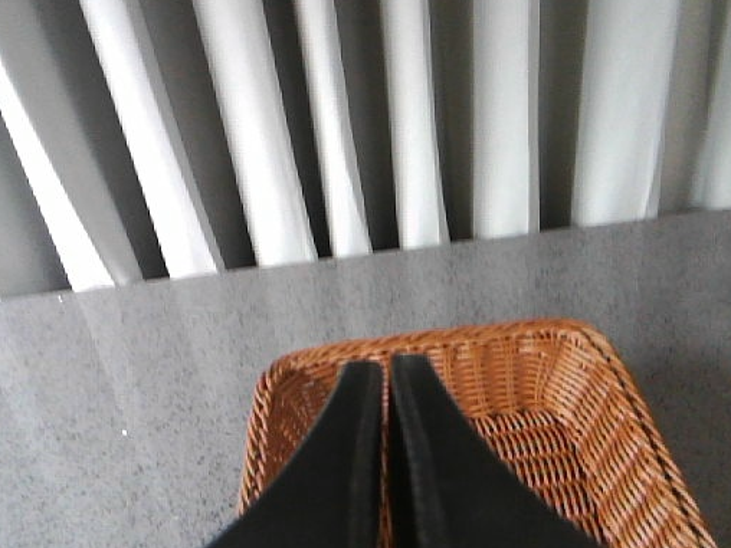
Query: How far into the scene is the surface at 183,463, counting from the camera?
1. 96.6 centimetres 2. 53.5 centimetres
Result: 2. 53.5 centimetres
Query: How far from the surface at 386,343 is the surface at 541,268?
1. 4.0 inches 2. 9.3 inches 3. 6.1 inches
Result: 2. 9.3 inches
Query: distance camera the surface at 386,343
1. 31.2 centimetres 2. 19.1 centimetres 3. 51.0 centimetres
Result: 3. 51.0 centimetres
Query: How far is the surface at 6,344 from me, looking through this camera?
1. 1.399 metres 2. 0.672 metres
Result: 2. 0.672 metres
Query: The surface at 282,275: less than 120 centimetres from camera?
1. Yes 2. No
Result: 1. Yes
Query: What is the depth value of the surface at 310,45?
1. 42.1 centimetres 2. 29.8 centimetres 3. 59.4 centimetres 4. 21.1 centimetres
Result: 3. 59.4 centimetres
